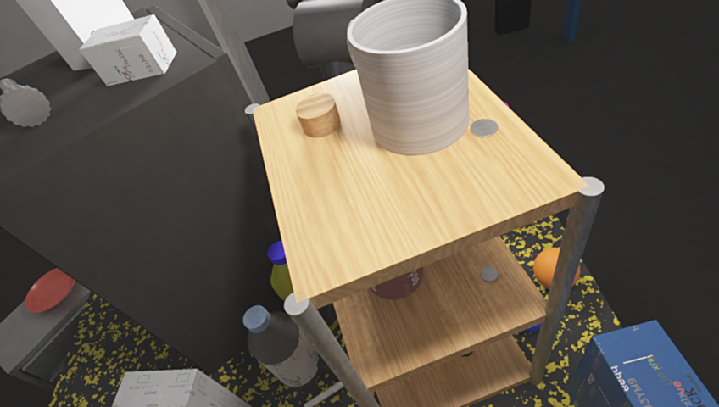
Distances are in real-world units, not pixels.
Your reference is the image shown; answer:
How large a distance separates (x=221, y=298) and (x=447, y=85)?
45.2cm

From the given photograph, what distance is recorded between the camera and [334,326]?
66.2 centimetres

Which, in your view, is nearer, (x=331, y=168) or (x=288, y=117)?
(x=331, y=168)

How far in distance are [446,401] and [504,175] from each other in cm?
37.7

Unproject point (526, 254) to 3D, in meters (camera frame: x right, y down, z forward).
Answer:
(0.273, 0.084, 0.675)

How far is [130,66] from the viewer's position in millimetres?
416

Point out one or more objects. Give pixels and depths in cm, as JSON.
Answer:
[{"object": "coin", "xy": [488, 274], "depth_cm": 44.6}, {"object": "mug", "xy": [415, 79], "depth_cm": 27.4}, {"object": "cylinder", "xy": [318, 115], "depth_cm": 35.3}, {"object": "box", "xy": [129, 51], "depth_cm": 40.4}]

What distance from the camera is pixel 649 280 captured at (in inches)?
54.49

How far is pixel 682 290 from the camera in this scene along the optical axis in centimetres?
134.0

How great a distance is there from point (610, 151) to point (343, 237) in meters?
1.857

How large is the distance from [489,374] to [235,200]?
0.406 metres

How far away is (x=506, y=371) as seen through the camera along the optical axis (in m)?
0.553

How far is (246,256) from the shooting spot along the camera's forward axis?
57.5 centimetres

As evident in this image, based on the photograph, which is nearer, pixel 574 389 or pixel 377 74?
pixel 377 74

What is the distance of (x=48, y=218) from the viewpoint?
0.391m

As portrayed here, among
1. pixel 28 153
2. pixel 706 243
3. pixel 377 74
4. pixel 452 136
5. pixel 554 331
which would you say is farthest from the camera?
pixel 706 243

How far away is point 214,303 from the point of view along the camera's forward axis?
583 millimetres

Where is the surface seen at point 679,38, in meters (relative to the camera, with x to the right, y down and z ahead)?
(1.668, -0.859, 2.153)
